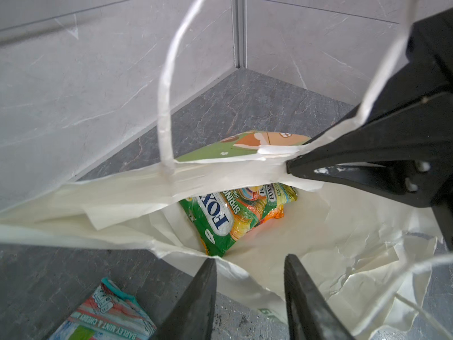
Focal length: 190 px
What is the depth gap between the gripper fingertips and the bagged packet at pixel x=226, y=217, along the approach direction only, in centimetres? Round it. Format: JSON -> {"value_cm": 10}
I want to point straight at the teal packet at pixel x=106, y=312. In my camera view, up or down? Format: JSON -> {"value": "down"}
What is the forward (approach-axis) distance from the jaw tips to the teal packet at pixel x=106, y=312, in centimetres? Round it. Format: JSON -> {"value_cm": 7}
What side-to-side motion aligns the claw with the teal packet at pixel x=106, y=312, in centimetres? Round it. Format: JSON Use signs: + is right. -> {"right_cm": -17}
